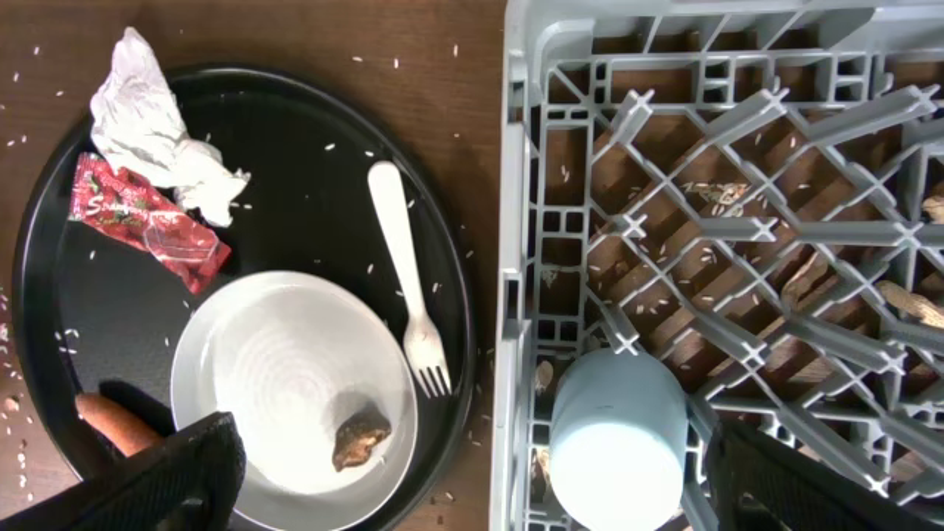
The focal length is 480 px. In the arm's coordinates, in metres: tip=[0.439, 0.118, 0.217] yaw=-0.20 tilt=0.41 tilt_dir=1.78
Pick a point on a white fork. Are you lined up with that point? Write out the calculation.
White fork: pixel (421, 338)
Spot straight below the gripper: (517, 324)
Error right in the image ≈ -0.068 m
Error up in the image ≈ -0.025 m
Image right, in the arm's axes = (cos(yaw), sin(yaw)) = (cos(-0.20), sin(-0.20)) = (0.980, -0.199)
Image up, in the arm's axes = (-sin(yaw), cos(yaw)) = (0.199, 0.980)
Move = error right × image right + error up × image up = -0.068 × (0.980, -0.199) + (-0.025) × (0.199, 0.980) = (-0.072, -0.011) m
Target = tip + move = (0.439, 0.118) + (-0.072, -0.011) = (0.367, 0.107) m
Length of the move = √((-0.072)² + (-0.011)²) = 0.073 m
Lined up (within 0.02 m)? 0.073 ≥ 0.02, so no
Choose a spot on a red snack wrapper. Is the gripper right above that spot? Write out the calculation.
Red snack wrapper: pixel (120, 205)
Spot straight below the gripper: (517, 324)
Error right in the image ≈ -0.296 m
Error up in the image ≈ 0.063 m
Image right, in the arm's axes = (cos(yaw), sin(yaw)) = (cos(-0.20), sin(-0.20)) = (0.980, -0.199)
Image up, in the arm's axes = (-sin(yaw), cos(yaw)) = (0.199, 0.980)
Move = error right × image right + error up × image up = -0.296 × (0.980, -0.199) + 0.063 × (0.199, 0.980) = (-0.278, 0.121) m
Target = tip + move = (0.439, 0.118) + (-0.278, 0.121) = (0.161, 0.239) m
Length of the move = √((-0.278)² + 0.121²) = 0.303 m
Lined up (within 0.02 m)? 0.303 ≥ 0.02, so no
